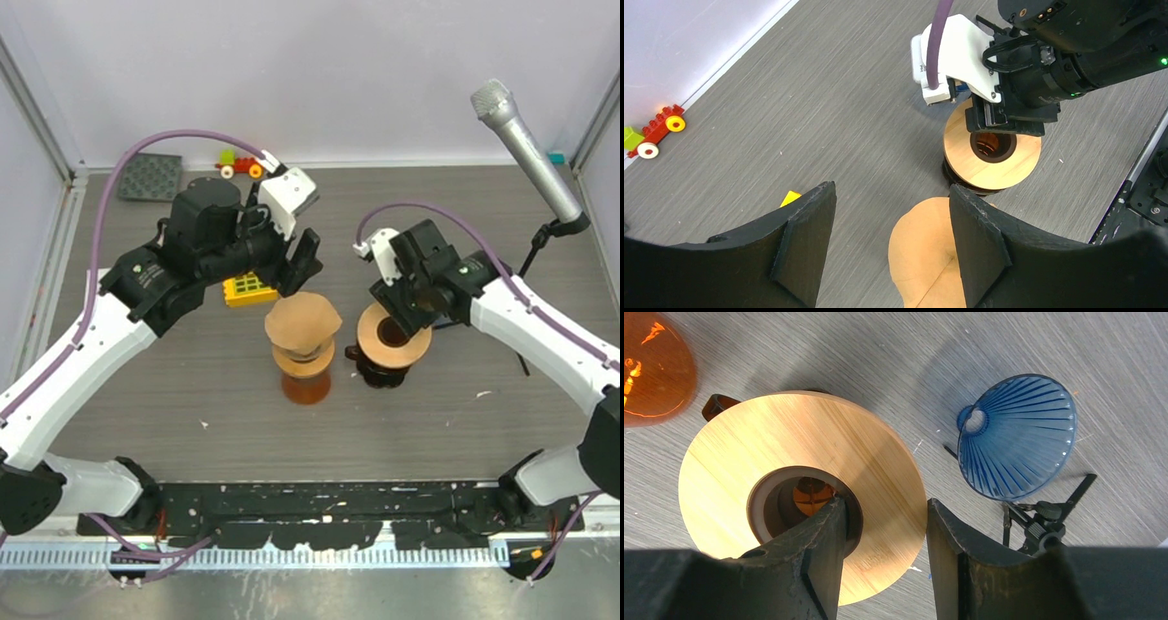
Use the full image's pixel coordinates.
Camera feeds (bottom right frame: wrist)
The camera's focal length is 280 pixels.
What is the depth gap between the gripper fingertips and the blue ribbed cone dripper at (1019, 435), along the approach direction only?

97 millimetres

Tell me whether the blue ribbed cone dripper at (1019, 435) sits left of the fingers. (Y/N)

N

